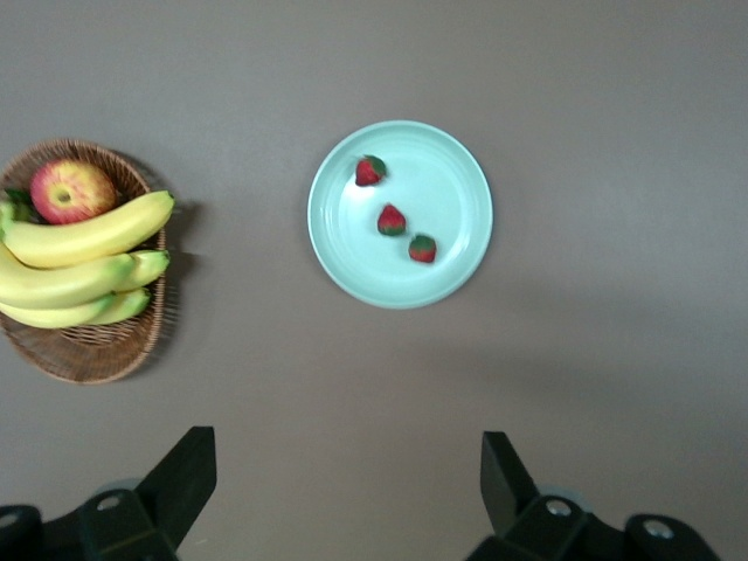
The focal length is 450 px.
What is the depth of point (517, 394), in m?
0.535
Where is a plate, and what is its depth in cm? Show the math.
Location: (435, 181)
Opposite edges: (400, 120), (400, 307)
Apparent size = 307 - 120 = 187 px
Actual size ≈ 20.1 cm
Distance = focal length * actual size / apparent size = 450 * 20.1 / 187 = 48.4 cm
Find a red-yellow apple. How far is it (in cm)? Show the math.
Location: (71, 192)
Opposite edges: (66, 159), (79, 221)
Apparent size = sqrt((79 - 66)^2 + (221 - 159)^2) = 63 px
Actual size ≈ 6.4 cm
Distance = focal length * actual size / apparent size = 450 * 6.4 / 63 = 45.7 cm
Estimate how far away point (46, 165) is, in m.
0.494
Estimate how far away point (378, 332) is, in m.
0.534
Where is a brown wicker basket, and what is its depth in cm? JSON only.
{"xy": [87, 353], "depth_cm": 54.1}
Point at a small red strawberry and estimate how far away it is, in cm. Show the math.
Location: (369, 168)
Opposite edges: (355, 170), (386, 170)
Apparent size = 386 - 355 = 31 px
Actual size ≈ 3.3 cm
Distance = focal length * actual size / apparent size = 450 * 3.3 / 31 = 47.9 cm
